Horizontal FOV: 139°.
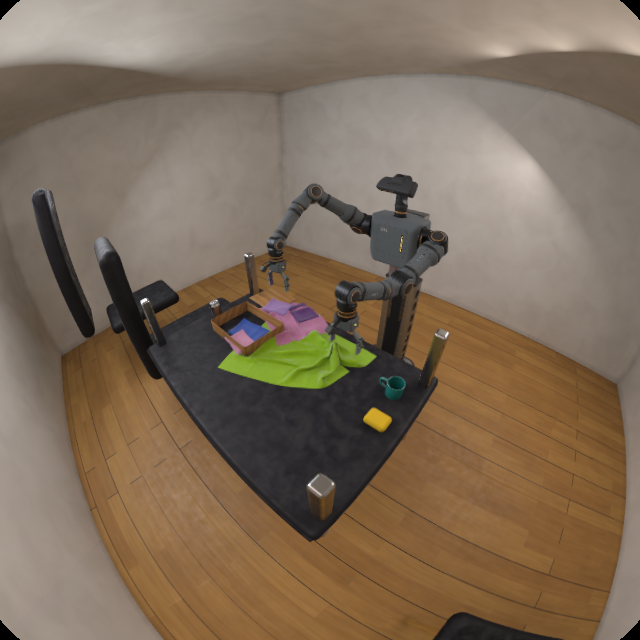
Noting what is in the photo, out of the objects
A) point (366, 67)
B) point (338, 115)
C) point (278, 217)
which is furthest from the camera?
point (278, 217)

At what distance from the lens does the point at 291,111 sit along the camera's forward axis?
3112 millimetres

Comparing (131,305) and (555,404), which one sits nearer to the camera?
(131,305)

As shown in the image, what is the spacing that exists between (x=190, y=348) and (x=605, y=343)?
385.7cm

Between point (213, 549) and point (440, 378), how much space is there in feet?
6.872

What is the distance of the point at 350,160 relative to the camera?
3001 mm

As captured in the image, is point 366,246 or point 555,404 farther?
point 366,246

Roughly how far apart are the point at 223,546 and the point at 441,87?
13.733 feet

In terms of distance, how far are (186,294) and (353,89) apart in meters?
3.478

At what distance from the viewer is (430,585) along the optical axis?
80.6 centimetres

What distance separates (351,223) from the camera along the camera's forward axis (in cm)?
130.4

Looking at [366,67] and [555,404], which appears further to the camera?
[366,67]

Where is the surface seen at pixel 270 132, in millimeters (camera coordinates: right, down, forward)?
(-763, -2890, 3319)

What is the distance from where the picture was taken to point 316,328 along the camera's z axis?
1.310 metres

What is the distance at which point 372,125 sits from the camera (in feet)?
8.354

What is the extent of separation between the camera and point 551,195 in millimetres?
1649

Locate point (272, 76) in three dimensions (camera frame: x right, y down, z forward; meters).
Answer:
(-0.565, -2.896, 2.164)

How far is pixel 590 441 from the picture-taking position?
1.258m

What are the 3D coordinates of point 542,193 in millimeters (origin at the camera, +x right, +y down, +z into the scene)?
(2158, -1227, 1710)

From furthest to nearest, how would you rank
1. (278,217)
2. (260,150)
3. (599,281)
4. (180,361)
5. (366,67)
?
(278,217)
(260,150)
(366,67)
(599,281)
(180,361)

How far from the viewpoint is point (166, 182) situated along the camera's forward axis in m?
2.579

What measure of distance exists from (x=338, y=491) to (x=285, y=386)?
0.468 m

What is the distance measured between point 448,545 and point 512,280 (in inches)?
101.88
